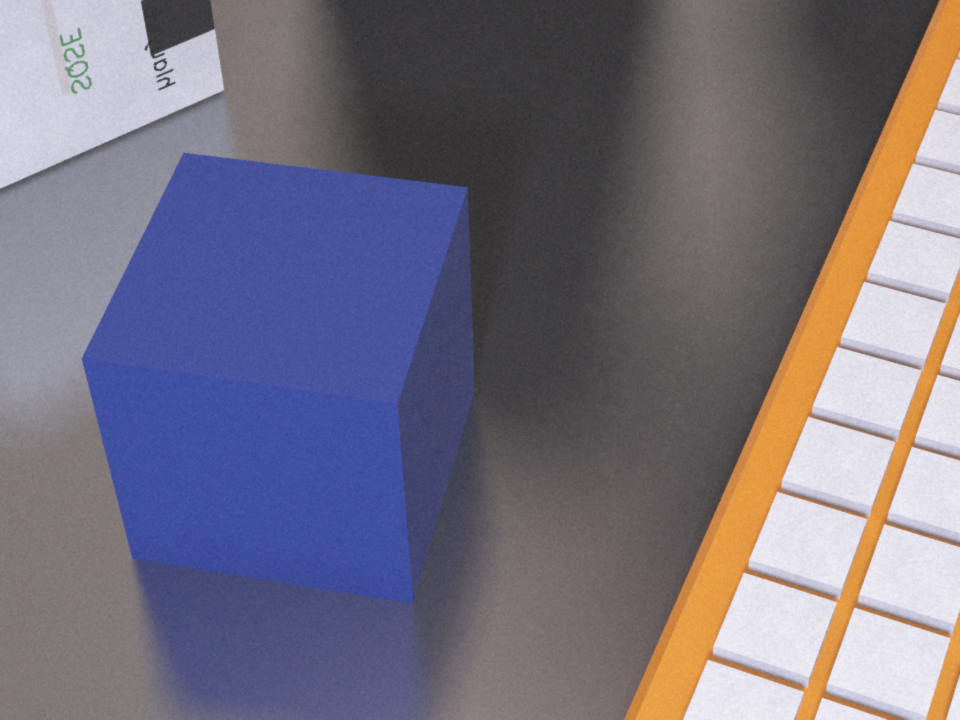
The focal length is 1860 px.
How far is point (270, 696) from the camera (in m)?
0.32
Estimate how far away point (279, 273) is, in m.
0.31
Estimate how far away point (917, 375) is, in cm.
34.3
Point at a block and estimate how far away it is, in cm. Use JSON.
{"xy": [289, 374], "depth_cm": 29.8}
